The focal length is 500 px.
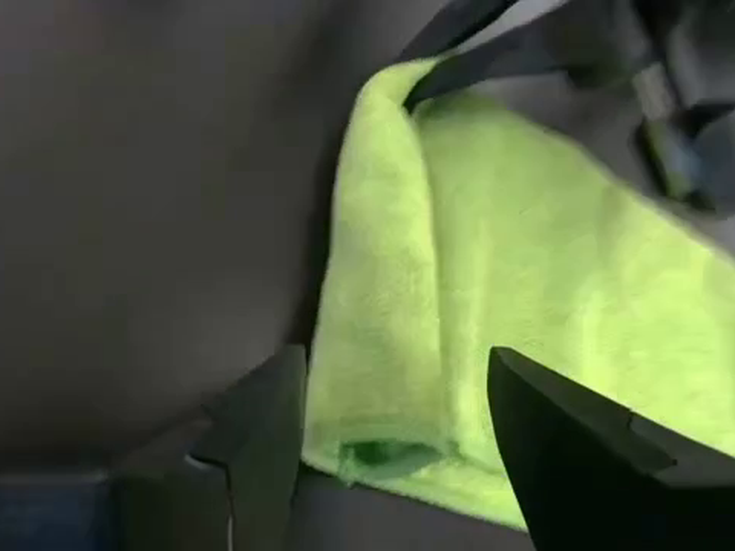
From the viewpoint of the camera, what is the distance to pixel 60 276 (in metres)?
0.127

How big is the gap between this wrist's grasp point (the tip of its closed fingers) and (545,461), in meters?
0.038

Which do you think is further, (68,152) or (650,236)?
(650,236)

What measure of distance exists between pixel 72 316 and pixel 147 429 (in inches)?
1.39

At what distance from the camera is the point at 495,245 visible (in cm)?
20.1

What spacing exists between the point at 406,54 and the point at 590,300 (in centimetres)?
12.7

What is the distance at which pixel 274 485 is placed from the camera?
0.276ft

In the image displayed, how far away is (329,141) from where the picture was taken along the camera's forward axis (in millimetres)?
182

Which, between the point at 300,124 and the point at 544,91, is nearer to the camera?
the point at 300,124

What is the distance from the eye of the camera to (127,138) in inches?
5.81

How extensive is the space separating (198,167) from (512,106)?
149 millimetres

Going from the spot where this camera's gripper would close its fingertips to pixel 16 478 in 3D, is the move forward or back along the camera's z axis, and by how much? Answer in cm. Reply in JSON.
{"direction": "back", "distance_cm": 7.6}

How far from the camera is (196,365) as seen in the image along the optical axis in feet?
0.445

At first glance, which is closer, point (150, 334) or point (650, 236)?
point (150, 334)

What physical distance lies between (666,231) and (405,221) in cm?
16.8

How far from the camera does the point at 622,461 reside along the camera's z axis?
6.3cm

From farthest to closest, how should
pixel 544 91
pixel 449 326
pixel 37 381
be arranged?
pixel 544 91 → pixel 449 326 → pixel 37 381

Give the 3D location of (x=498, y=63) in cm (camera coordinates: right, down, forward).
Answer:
(4.8, -7.8, 18.5)

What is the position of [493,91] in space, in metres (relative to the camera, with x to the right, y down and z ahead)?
(0.057, -0.084, 0.229)

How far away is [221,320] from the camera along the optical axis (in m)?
0.143

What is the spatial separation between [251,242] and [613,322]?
0.513 feet

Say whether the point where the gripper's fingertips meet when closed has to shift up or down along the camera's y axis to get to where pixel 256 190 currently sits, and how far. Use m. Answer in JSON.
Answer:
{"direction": "up", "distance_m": 0.047}

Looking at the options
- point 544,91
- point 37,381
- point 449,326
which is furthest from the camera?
point 544,91

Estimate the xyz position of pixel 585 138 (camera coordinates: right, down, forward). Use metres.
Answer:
(0.108, -0.068, 0.251)

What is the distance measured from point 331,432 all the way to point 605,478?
0.261ft

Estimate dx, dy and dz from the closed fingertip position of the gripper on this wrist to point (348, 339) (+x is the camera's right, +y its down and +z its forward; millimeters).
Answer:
(-12, -1, 35)

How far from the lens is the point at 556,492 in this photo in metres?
0.079
